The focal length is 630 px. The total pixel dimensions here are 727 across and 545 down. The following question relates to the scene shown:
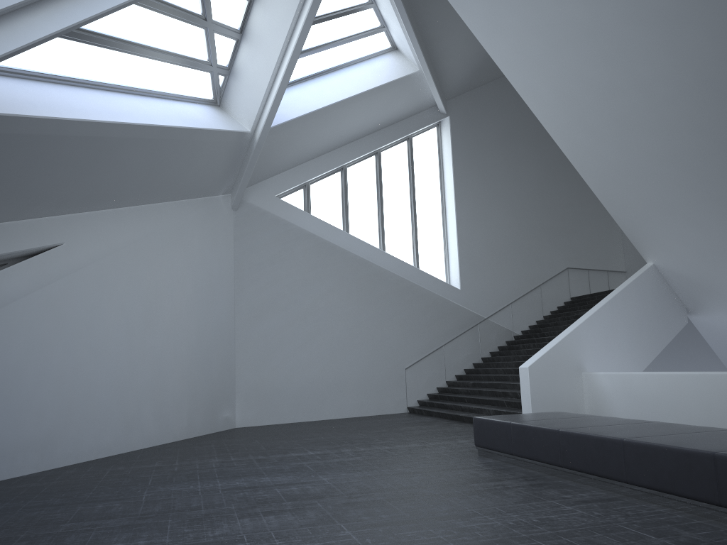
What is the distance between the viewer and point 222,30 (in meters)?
12.9

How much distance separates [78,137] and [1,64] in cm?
138

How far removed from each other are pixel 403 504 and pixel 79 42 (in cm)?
856

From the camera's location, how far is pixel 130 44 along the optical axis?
10.9 m

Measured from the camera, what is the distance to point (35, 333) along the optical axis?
383 inches

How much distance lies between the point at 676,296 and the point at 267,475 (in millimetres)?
12784

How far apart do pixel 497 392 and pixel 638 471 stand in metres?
9.36

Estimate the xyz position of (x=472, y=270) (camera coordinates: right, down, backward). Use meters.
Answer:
(3.57, -0.06, -20.62)

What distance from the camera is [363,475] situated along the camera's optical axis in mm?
8141

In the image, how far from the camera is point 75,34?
31.8ft

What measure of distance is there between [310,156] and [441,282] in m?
5.72

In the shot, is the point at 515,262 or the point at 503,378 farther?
the point at 515,262

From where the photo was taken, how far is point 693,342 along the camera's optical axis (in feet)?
70.6

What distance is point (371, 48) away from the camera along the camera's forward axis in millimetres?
17753

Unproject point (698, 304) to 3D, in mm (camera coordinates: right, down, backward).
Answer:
(8669, 818, -16305)

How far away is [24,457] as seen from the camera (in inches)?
368

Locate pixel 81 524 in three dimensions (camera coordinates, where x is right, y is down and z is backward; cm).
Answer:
(-273, 244, -609)

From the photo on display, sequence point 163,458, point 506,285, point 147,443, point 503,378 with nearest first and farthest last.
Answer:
point 163,458 → point 147,443 → point 503,378 → point 506,285

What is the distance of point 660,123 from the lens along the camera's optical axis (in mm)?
11158

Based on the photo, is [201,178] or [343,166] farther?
[343,166]

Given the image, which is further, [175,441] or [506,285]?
[506,285]

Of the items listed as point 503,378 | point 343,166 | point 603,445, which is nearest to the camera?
point 603,445

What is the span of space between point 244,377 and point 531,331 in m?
9.83
